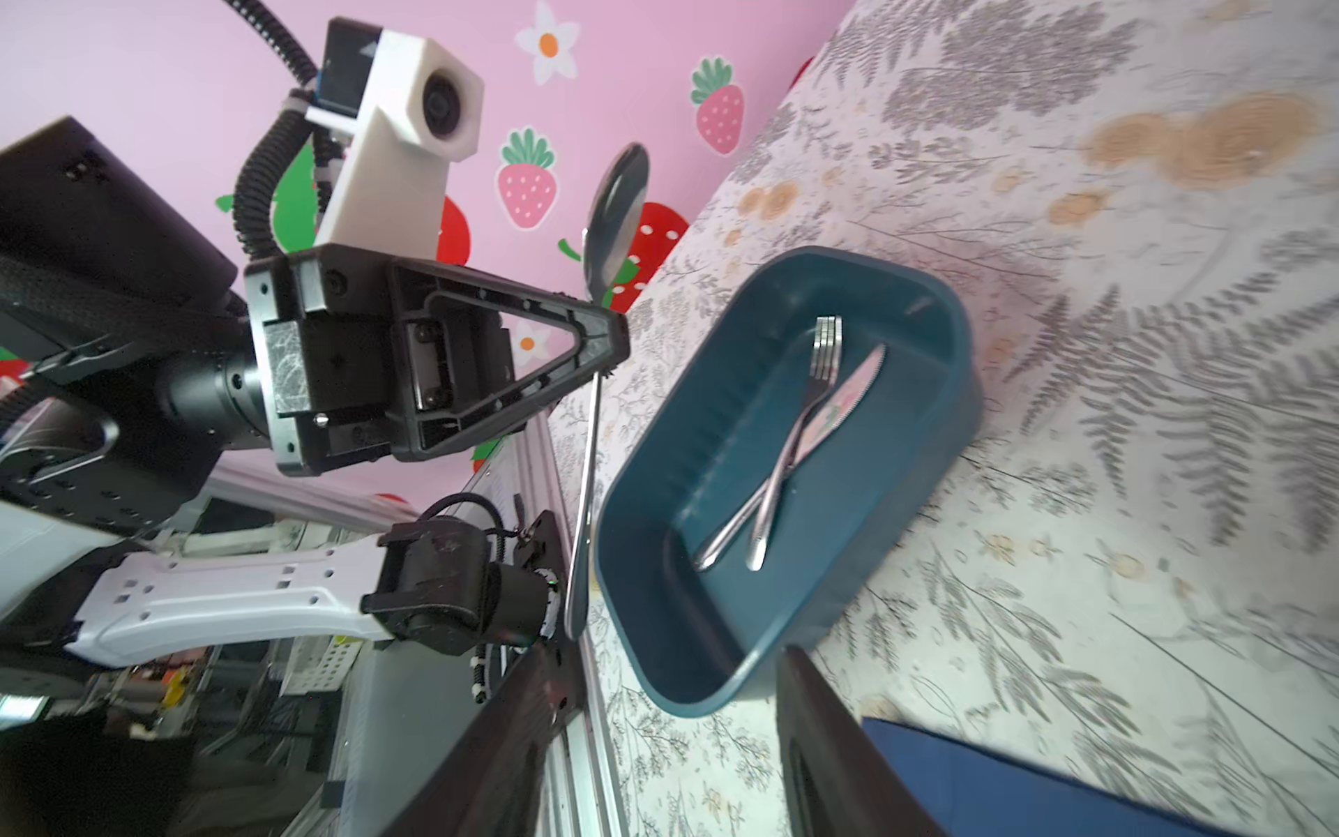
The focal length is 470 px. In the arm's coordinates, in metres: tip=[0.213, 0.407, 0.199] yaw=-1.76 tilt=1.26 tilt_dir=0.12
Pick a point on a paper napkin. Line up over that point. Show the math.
Paper napkin: pixel (1016, 782)
Where the gripper would land: (953, 739)
Offset right in the picture ≈ 0.017 m
Offset up in the picture ≈ -0.015 m
Picture right, in the arm's axes = (cos(yaw), sin(yaw)) = (cos(-1.76), sin(-1.76)) = (-0.188, -0.982)
Picture up, in the arm's axes = (-sin(yaw), cos(yaw)) = (0.982, -0.188)
Move = offset right * picture right + offset up * picture up = 0.017 * (-0.188, -0.982) + (-0.015) * (0.982, -0.188) = (-0.018, -0.014) m
Target = tip + move = (0.213, 0.407) + (-0.018, -0.014) = (0.195, 0.393) m
Length of the move = sqrt((-0.018)^2 + (-0.014)^2) = 0.023 m
Lined up before the move (within 0.02 m)? 0.023 >= 0.02, so no
